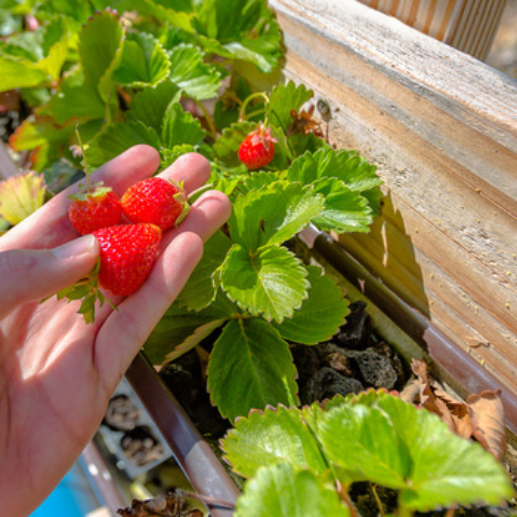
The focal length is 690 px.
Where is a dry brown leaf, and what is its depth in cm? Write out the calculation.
Pixel: (488, 421)
Edges: (482, 392), (497, 458)
Size in pixels = sqrt((497 - 482)^2 + (458 - 392)^2) = 68 px
Real size: about 2.7 cm
Distance from the camera = focal length * real size / size in pixels = 690 * 2.7 / 68 = 27.4 cm
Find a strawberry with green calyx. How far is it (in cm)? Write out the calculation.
Pixel: (115, 266)
Edges: (79, 310), (154, 225)
Size in pixels = sqrt((154 - 79)^2 + (310 - 225)^2) = 113 px
Real size: about 4.4 cm
Distance from the camera = focal length * real size / size in pixels = 690 * 4.4 / 113 = 26.9 cm
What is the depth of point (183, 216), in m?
0.291
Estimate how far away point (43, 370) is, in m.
0.289
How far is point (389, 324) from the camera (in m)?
0.328
